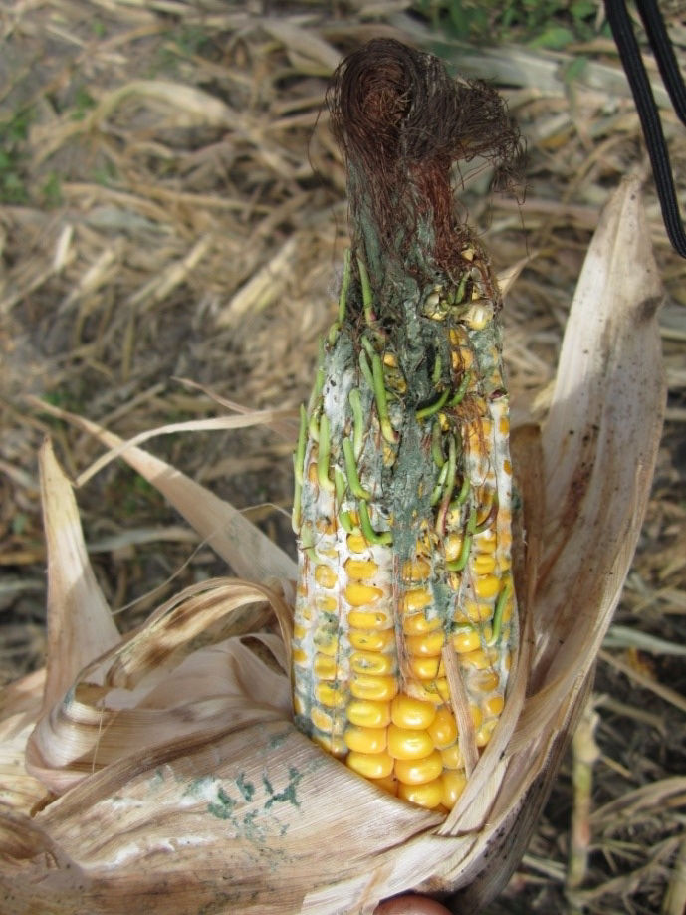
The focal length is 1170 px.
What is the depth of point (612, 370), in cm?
34.2
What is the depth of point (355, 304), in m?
0.259
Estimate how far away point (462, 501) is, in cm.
26.7
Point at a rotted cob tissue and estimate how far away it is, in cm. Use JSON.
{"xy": [406, 447], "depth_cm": 26.2}
